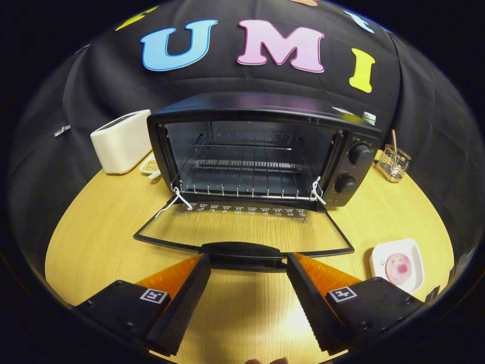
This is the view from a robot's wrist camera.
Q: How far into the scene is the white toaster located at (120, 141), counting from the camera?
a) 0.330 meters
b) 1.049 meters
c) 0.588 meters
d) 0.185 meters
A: a
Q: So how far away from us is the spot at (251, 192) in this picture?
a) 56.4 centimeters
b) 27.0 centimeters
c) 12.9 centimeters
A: b
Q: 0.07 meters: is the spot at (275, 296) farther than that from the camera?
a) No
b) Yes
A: b
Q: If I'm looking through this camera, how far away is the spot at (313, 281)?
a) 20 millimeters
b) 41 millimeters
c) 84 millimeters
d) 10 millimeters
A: c
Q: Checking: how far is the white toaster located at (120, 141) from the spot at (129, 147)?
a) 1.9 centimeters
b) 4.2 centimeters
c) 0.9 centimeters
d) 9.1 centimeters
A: b
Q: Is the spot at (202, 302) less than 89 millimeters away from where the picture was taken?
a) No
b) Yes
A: a
